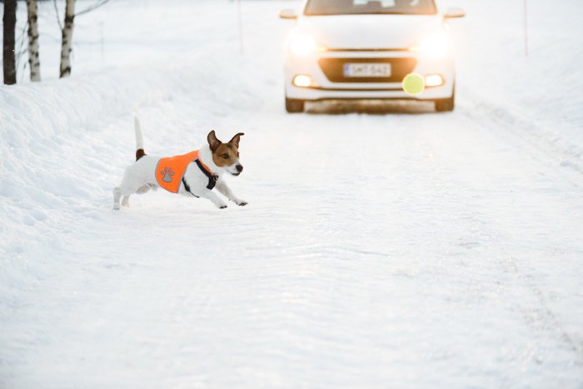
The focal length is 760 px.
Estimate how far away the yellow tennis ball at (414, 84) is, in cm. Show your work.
Edge pixels: (401, 84), (425, 84)
Actual span ≈ 31.0 cm
Span in pixels = 425 - 401 = 24 px
Depth = focal length * actual span / span in pixels = 760 * 31.0 / 24 = 981.7 cm
